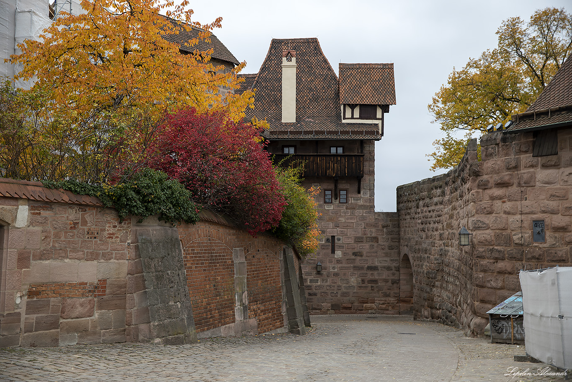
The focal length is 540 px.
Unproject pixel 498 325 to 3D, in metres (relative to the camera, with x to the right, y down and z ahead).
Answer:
(4.12, 2.60, 10.41)

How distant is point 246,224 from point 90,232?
4.30 meters

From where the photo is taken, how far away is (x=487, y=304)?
11.7m

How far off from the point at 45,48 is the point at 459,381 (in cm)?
1162

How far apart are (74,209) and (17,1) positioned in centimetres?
1057

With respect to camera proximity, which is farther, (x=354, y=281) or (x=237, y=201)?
(x=354, y=281)

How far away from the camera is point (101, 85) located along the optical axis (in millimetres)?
12469

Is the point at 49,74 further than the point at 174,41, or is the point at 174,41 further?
the point at 174,41

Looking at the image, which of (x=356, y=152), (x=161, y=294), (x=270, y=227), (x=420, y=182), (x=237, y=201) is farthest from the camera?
(x=356, y=152)

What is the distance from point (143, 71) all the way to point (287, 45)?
1688 cm

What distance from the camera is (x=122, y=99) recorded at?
484 inches

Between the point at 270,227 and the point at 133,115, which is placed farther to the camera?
the point at 270,227

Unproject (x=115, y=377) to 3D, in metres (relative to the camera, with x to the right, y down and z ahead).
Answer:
(-2.06, 2.25, 6.50)

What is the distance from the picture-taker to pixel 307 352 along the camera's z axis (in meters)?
9.77

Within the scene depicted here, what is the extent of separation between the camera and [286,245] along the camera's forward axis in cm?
1564

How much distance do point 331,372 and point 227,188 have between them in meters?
5.22

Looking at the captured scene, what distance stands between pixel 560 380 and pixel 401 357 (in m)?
3.13

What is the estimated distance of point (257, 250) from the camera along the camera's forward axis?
13.6m

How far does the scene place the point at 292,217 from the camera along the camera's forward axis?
1479 centimetres

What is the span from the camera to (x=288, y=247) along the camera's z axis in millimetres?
15688

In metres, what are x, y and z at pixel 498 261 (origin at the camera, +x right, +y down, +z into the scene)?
(4.59, 1.51, 11.63)

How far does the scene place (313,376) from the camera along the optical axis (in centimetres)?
729

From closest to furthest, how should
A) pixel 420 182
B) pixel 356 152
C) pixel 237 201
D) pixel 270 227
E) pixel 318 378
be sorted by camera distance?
1. pixel 318 378
2. pixel 237 201
3. pixel 270 227
4. pixel 420 182
5. pixel 356 152
